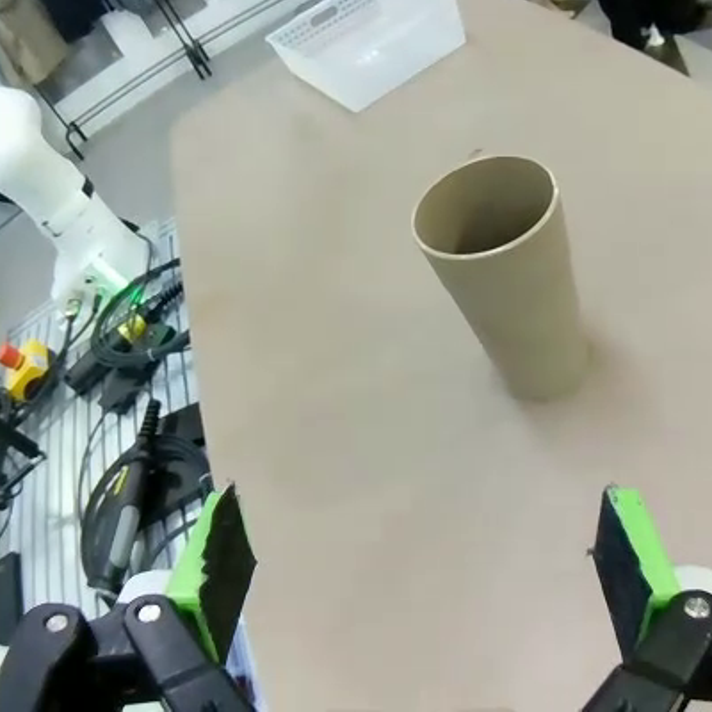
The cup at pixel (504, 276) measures 7.2cm across.
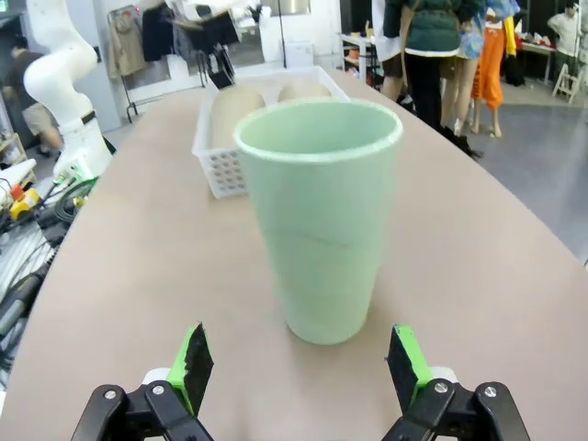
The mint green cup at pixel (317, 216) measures 7.1cm across.
